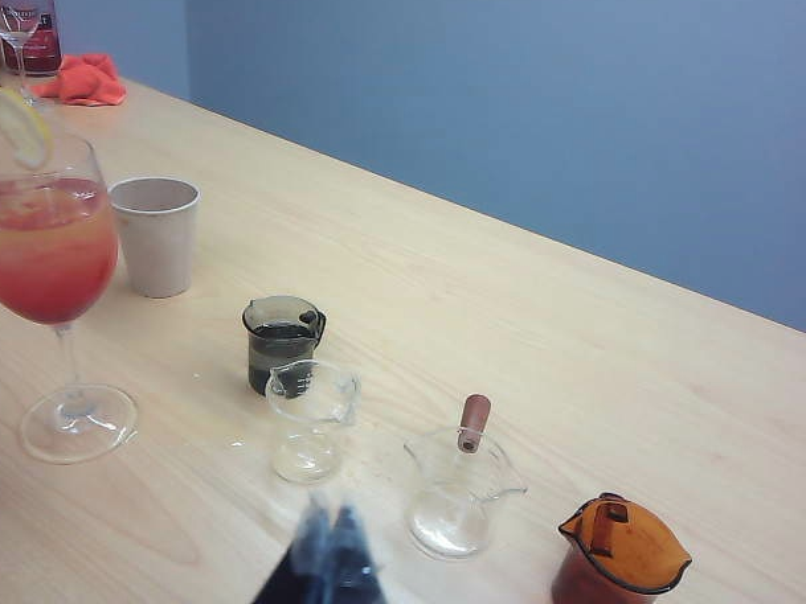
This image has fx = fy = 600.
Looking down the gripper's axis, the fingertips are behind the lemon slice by 26.5 cm.
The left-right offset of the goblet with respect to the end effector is 17.9 cm to the left.
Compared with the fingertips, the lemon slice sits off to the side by 20.3 cm to the left.
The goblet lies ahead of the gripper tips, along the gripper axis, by 21.3 cm.
